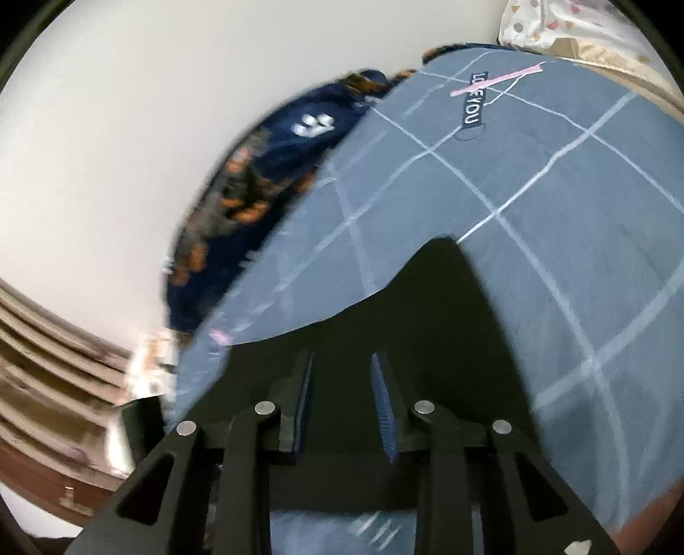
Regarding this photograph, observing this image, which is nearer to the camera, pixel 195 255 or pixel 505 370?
pixel 505 370

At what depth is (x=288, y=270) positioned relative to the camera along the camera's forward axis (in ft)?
1.211

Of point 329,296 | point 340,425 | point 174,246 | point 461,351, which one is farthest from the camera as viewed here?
point 174,246

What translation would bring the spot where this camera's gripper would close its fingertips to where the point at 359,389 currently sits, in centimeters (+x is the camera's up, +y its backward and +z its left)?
(-3.9, -5.8, -1.3)

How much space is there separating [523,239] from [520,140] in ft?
0.349

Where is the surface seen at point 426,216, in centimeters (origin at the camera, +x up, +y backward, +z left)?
(6.5, -21.8, -7.6)

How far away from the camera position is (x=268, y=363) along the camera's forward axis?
0.293 metres

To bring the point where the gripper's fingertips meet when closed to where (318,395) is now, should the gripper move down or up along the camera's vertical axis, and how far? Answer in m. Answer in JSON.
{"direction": "down", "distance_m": 0.053}

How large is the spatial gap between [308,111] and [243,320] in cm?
41.4

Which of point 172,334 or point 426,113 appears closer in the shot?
point 426,113

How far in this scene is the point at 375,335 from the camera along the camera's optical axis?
0.658 ft

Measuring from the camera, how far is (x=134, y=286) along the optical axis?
73.1cm

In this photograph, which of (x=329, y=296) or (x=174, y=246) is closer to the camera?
(x=329, y=296)

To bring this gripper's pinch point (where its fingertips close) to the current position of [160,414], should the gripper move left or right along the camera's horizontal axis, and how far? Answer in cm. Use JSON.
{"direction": "left", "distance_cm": 22.3}

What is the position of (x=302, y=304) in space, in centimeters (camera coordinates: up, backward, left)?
(-1.7, -30.7, 4.4)

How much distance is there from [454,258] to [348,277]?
114 mm

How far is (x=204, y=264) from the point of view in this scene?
50.7 cm

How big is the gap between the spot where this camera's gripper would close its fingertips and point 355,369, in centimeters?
7.6

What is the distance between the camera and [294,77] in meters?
0.411

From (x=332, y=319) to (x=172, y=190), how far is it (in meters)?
0.591

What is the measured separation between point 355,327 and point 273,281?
0.692 ft

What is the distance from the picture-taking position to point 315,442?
185mm

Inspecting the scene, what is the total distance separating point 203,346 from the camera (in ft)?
1.840

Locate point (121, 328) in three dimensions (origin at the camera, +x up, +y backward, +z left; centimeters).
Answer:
(-17.0, -86.2, 97.8)

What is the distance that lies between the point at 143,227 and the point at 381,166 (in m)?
0.687

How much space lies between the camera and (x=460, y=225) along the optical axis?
187 mm

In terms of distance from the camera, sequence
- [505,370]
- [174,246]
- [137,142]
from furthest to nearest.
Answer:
[174,246]
[137,142]
[505,370]
